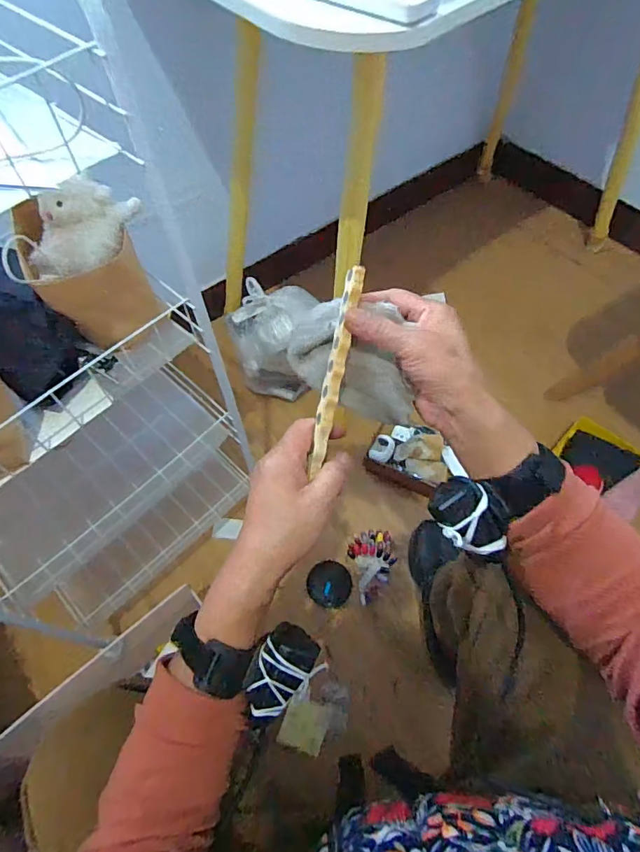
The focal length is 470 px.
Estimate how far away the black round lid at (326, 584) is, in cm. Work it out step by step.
Edges: (329, 559), (329, 609)
Real span ~ 9.2 cm
Span in pixels = 609 - 559 = 50 px
Distance = focal length * real span / span in pixels = 470 * 9.2 / 50 = 86.5 cm
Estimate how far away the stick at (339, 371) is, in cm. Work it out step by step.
Edges: (357, 264), (312, 481)
Real span ~ 17.3 cm
Span in pixels = sqrt((357 - 312)**2 + (481 - 264)**2) = 222 px
Distance = focal length * real span / span in pixels = 470 * 17.3 / 222 = 36.6 cm
